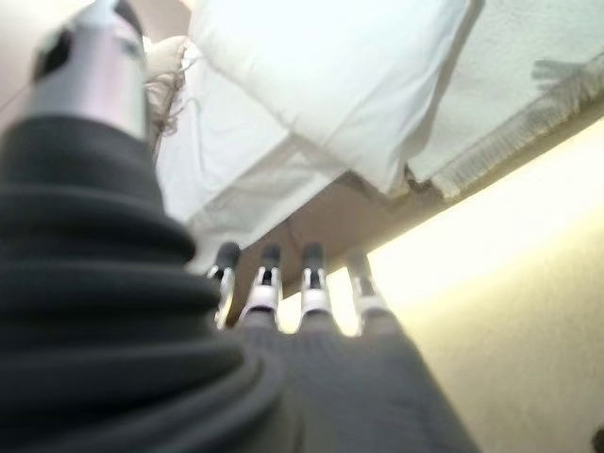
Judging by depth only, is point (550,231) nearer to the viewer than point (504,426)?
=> Nope
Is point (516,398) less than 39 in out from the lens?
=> Yep
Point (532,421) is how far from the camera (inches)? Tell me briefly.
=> 20.3 in or so.
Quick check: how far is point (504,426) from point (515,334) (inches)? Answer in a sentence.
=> The distance is about 6.3 in.
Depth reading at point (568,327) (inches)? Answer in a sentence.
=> It's about 21.4 in away.
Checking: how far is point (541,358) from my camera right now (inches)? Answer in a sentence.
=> I'd estimate 21.6 in.
